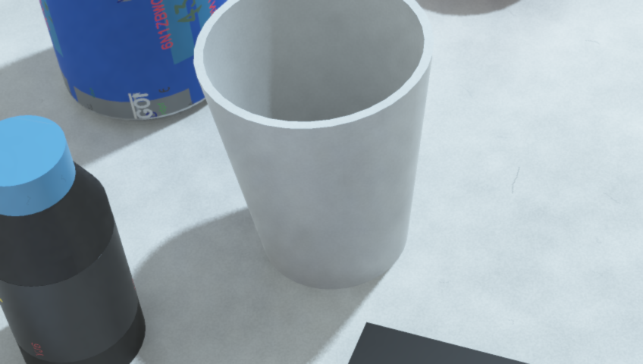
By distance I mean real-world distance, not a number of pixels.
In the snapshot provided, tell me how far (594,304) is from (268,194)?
0.12 meters

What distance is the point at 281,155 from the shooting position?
1.297 feet

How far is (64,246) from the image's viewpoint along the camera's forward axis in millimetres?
390

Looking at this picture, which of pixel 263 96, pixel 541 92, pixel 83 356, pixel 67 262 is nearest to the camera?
pixel 67 262

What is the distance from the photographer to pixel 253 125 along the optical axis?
38.8 cm

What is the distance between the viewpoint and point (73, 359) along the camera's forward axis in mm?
424

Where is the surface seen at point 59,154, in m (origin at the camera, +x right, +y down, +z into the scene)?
(-0.078, -0.008, 0.381)

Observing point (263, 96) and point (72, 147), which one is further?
point (72, 147)

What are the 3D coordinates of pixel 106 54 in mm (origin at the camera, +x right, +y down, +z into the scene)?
(-83, -49, 495)

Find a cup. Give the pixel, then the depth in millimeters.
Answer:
[326,169], 399 millimeters

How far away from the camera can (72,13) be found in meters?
0.48

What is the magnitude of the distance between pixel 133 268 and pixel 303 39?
106 mm

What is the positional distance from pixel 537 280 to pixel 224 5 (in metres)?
0.14

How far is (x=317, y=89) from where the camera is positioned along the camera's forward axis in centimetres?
46.2

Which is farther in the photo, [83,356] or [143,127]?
[143,127]

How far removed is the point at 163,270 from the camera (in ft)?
1.54

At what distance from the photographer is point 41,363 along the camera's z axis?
0.43m

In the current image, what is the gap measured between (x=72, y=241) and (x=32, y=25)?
0.692 ft
